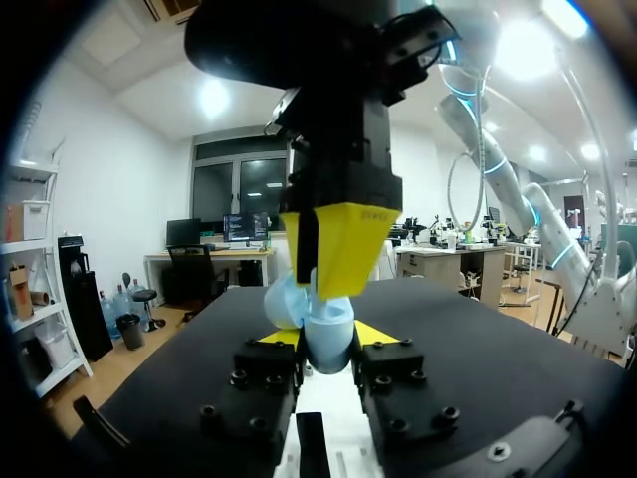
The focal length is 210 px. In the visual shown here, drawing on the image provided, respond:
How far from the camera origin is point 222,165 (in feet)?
8.897

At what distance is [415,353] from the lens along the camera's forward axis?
72 millimetres

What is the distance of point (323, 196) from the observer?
0.069 meters

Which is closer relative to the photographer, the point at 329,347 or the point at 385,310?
the point at 329,347

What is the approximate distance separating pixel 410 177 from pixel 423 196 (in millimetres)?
317

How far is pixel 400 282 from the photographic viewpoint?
67.0cm

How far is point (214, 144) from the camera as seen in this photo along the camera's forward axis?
266.8cm

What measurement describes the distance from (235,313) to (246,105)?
2.577 meters

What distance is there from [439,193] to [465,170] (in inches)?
31.07

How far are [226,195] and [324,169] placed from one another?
10.229 feet

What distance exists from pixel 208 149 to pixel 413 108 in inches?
120.16

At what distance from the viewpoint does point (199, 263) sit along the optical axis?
4.891ft

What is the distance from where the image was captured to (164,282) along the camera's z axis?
2.071 metres

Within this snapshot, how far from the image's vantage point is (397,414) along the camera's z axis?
0.045 metres

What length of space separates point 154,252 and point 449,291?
9.460ft

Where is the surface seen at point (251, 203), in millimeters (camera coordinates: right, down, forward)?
(-1076, -560, 2775)

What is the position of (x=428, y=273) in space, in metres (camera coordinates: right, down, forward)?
(0.780, 0.232, 1.483)

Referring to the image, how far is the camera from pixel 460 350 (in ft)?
0.784

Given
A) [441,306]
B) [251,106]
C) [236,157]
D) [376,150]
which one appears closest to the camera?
[376,150]

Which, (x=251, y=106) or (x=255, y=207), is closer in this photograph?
(x=251, y=106)

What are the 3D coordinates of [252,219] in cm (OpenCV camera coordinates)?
(-87.1, -27.5, 229.9)

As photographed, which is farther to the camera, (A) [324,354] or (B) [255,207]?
(B) [255,207]

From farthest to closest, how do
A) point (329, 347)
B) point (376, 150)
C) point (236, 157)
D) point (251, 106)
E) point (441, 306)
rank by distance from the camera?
point (236, 157) > point (251, 106) > point (441, 306) > point (329, 347) > point (376, 150)
